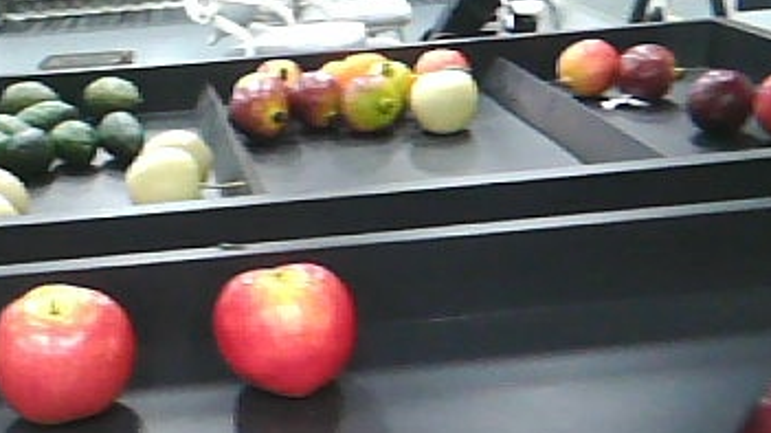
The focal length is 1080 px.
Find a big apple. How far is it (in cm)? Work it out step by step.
Position in the image: (60, 350)
Endpoints: (61, 284), (61, 423)
Apparent size = 423 - 284 = 139 px
Physical size: about 9.6 cm
Depth = focal length * physical size / apparent size = 1080 * 9.6 / 139 = 74.6 cm
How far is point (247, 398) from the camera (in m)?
0.765
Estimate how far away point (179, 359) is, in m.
0.835
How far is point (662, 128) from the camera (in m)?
1.322
